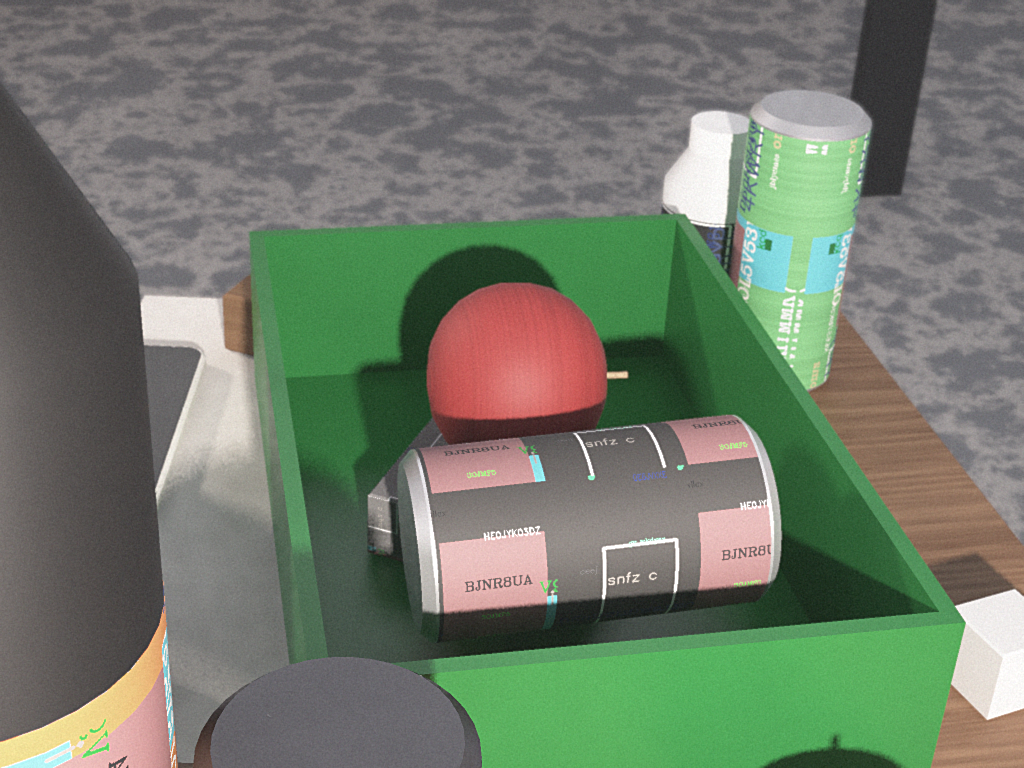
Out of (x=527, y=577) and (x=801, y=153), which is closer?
(x=527, y=577)

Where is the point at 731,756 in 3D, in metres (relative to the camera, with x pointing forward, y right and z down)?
(0.500, 0.069, 0.116)

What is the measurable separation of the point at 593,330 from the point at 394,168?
2405mm

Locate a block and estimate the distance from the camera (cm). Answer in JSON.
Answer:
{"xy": [992, 654], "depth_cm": 55.4}

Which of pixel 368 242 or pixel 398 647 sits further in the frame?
pixel 368 242

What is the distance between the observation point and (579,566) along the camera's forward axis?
0.52 metres

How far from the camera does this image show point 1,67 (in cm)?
332.6

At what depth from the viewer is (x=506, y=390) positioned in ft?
1.91

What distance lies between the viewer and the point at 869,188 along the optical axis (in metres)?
2.94

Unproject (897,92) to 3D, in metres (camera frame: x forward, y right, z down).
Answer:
(2.855, 0.687, -0.520)

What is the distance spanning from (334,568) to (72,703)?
0.29m

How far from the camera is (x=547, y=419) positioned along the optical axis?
0.59 m

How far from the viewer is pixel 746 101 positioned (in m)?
3.36

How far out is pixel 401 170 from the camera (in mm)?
2961

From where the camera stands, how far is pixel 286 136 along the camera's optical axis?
10.094ft

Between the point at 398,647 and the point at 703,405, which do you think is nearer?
the point at 398,647

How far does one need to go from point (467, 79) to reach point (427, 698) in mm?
3102

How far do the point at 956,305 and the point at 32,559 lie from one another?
2.44 metres
